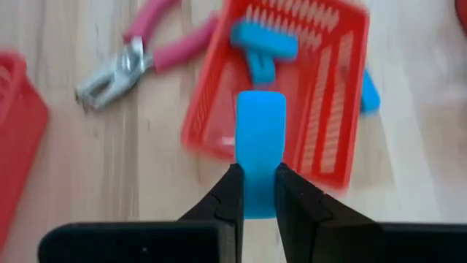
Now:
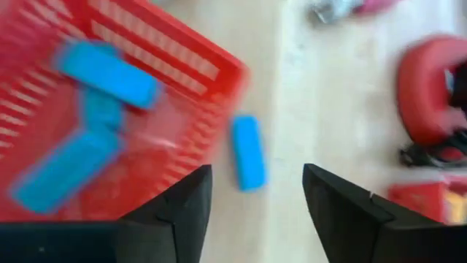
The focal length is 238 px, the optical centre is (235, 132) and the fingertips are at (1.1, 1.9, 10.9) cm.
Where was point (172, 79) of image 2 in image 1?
[300, 39]
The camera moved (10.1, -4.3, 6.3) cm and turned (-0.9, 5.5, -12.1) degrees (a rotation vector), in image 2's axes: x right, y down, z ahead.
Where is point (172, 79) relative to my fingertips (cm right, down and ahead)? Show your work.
In image 1: (300, 39)
Lens distortion: small
Without the rotation = (300, 39) rotated by (0.9, -5.5, 12.1) degrees = (294, 50)
Parallax in x = 294 - 172 = 122 px
Pixels from centre = 294 - 235 = 59 px
Depth = (focal length * move right - pixels from centre * move ahead) / parallax = (238 * 10.1 - 59 * 6.3) / 122 = (2403.8 - 371.7) / 122 = 2032.1 / 122 = 16.7 cm
Right of the camera = (x - centre x) * depth / focal length = (172 - 235) * 16.7 / 238 = -4.4 cm
Down from the camera = (y - centre y) * depth / focal length = (79 - 132) * 16.7 / 238 = -3.7 cm
Offset = (right, down, depth) - fingertips = (-4.4, -3.7, 16.7) - (1.1, 1.9, 10.9) = (-5.5, -5.6, 5.8) cm
Is that point where the fingertips would close? no
